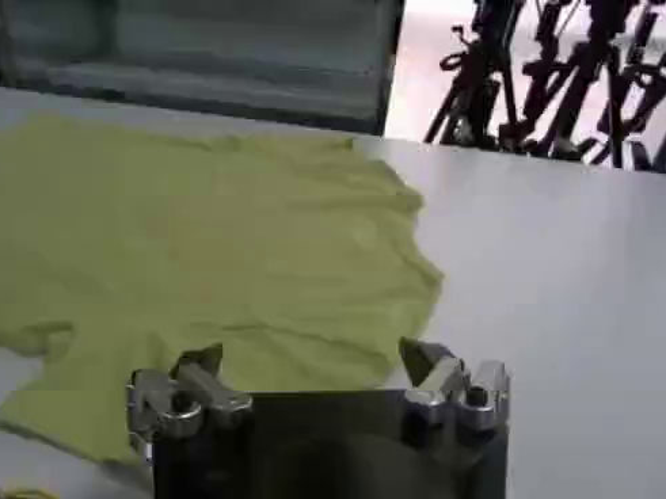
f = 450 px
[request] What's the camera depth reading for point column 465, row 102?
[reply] Approx. 118.9 cm
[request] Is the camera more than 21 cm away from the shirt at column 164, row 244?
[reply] Yes
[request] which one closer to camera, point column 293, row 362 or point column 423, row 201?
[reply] Point column 293, row 362
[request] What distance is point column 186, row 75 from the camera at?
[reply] Approx. 122.3 cm
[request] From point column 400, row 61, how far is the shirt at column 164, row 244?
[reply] Approx. 125.3 cm
